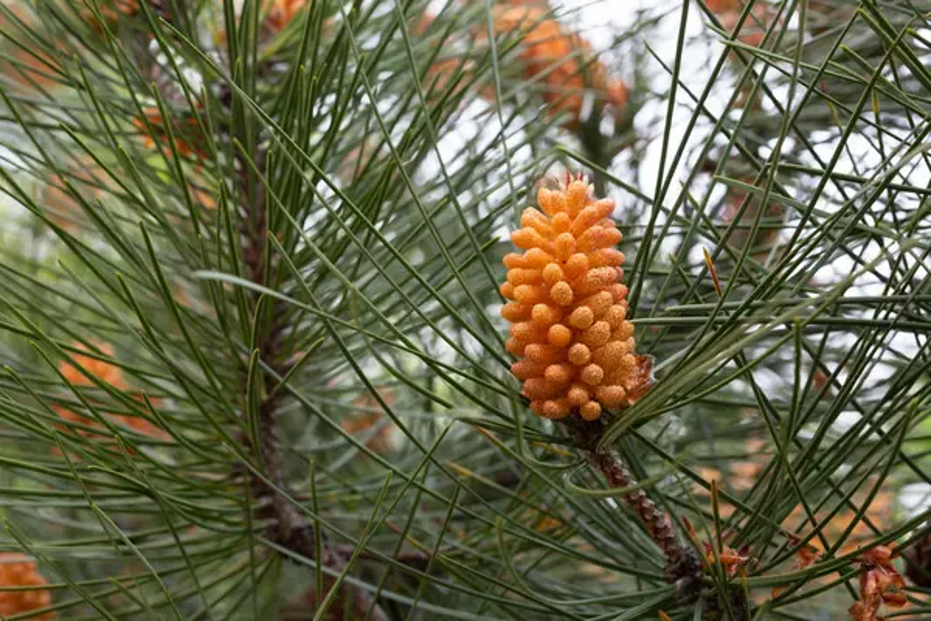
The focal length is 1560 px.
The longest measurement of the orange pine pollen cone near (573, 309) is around 2.2 in.
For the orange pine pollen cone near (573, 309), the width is 1.2 in.
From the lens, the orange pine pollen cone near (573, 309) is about 14.9 in away.
